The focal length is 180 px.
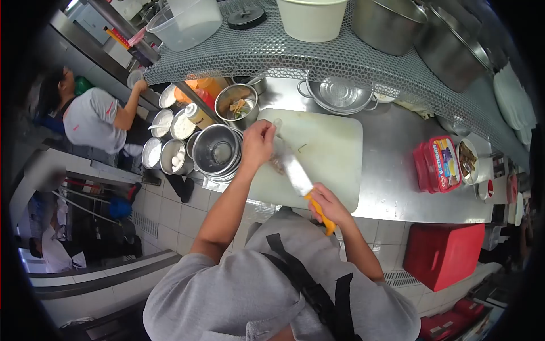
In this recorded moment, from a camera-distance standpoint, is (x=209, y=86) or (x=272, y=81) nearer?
(x=209, y=86)

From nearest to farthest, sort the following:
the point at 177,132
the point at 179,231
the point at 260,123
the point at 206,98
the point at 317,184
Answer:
1. the point at 260,123
2. the point at 317,184
3. the point at 206,98
4. the point at 177,132
5. the point at 179,231

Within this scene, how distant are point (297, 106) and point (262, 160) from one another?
511mm

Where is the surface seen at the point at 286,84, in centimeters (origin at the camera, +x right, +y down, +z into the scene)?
(4.5, -37.5, 72.3)

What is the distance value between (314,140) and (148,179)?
175.8 cm

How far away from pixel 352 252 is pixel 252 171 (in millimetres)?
328

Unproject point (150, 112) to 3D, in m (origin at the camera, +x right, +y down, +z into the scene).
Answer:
(-1.367, -0.610, 1.473)

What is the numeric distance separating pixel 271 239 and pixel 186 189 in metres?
1.428

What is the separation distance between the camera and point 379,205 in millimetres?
542

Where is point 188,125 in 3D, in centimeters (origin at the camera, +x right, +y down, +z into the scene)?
(-38.4, -18.6, 68.6)

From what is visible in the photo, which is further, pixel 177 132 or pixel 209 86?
pixel 177 132

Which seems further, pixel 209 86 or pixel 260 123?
pixel 209 86

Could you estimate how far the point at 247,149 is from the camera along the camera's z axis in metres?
0.379

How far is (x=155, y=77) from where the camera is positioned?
27.1 cm

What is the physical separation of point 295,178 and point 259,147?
0.160 metres

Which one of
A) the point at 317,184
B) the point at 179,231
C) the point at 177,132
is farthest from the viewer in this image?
the point at 179,231

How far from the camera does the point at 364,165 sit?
1.943 ft

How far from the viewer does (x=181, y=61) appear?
0.245 metres

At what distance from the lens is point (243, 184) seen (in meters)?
0.370

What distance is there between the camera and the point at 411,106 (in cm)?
57.2

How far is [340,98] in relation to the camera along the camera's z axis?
0.586m

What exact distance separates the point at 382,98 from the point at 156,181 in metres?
2.028

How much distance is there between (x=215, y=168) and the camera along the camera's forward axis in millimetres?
544
